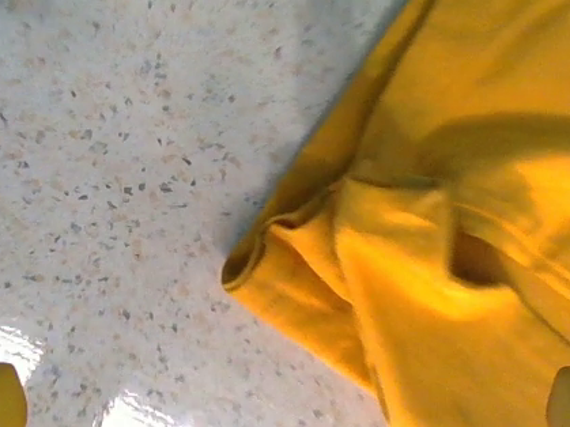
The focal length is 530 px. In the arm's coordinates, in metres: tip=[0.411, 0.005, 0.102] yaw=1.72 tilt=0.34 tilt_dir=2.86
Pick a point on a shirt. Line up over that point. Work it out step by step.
Shirt: at (290, 263)
Going straight down, the gripper lands at: (250, 270)
Offset right in the picture ≈ 0.013 m
Offset up in the picture ≈ 0.001 m
Picture right, in the arm's axes = (cos(yaw), sin(yaw)) = (cos(1.72), sin(1.72)) = (-0.149, 0.989)
Picture up, in the arm's axes = (-sin(yaw), cos(yaw)) = (-0.989, -0.149)
Move = offset right * picture right + offset up * picture up = 0.013 * (-0.149, 0.989) + 0.001 * (-0.989, -0.149) = (-0.003, 0.013) m
New position = tip + move = (0.411, 0.005) + (-0.003, 0.013) = (0.408, 0.018) m
Length of the move = sqrt((-0.003)^2 + 0.013^2) = 0.013 m
Lined up before moving (within 0.02 m)? 0.013 < 0.02, so yes
